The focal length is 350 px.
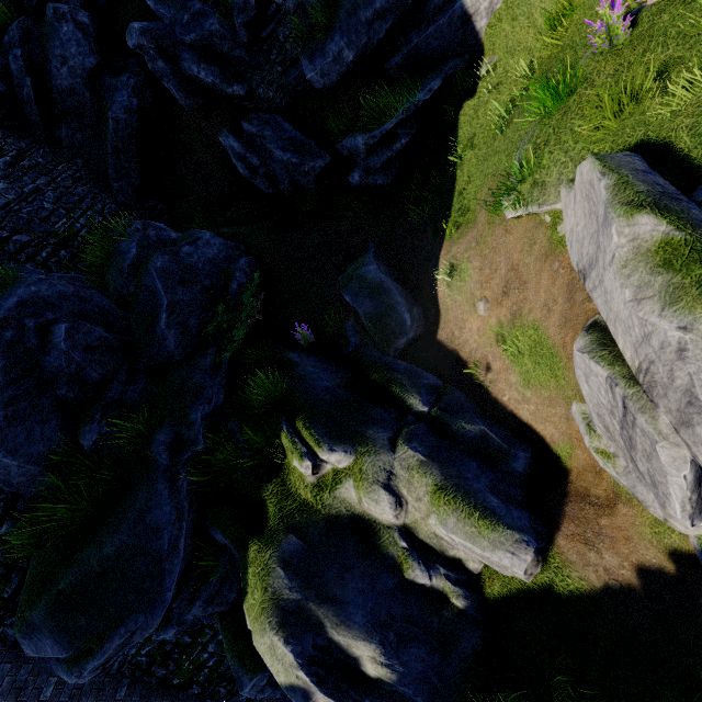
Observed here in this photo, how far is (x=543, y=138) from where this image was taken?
5.30 metres

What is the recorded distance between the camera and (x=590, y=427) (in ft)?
15.3

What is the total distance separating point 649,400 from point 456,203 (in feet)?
20.7

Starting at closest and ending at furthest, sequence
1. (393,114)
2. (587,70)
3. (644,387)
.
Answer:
(644,387) → (587,70) → (393,114)

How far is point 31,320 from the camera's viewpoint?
7180mm

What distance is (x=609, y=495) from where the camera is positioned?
4828 millimetres

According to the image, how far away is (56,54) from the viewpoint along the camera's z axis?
12.8 m

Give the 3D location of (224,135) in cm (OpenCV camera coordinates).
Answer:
(-438, -745, 1213)

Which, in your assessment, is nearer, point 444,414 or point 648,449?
point 648,449

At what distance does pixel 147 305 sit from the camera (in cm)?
823

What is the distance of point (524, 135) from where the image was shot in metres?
6.02

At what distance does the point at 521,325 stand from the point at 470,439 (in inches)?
83.0

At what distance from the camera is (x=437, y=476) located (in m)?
5.36

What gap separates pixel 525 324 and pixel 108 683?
11895mm

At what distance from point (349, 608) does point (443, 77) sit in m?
10.2

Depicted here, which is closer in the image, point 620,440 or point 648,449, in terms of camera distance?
point 648,449

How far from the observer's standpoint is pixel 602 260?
3.51 meters

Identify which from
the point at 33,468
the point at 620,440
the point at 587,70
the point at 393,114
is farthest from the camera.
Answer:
the point at 393,114

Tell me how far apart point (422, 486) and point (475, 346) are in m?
3.16

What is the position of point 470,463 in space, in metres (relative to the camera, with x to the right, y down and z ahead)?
(1.92, 1.81, 5.66)

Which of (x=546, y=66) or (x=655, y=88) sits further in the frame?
(x=546, y=66)

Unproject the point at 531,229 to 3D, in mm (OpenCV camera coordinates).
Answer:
(2783, -1870, 5414)

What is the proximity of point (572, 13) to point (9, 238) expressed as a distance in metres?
15.2
